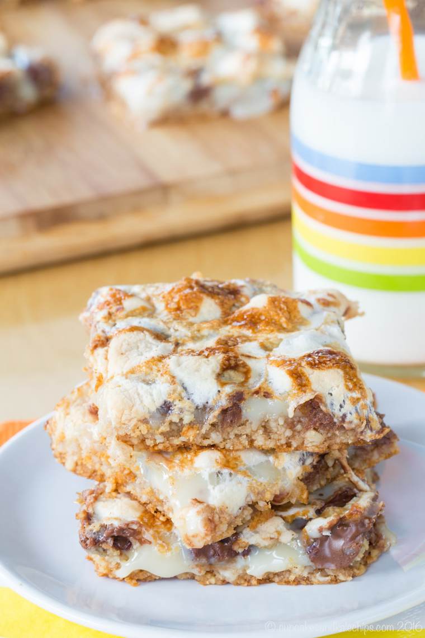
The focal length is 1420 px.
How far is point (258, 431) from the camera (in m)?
0.299
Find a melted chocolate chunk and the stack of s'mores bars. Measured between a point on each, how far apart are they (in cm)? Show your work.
Melted chocolate chunk: pixel (341, 542), depth: about 29.9 cm
Stack of s'mores bars: pixel (223, 435), depth: about 29.9 cm
Gap across the image: about 3.3 cm
Depth gap = 29.9 - 29.9 = 0.0 cm
Distance = sqrt(gap across the image^2 + depth gap^2) = sqrt(3.3^2 + 0.0^2) = 3.3 cm
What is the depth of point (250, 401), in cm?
29.9
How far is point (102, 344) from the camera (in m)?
0.314
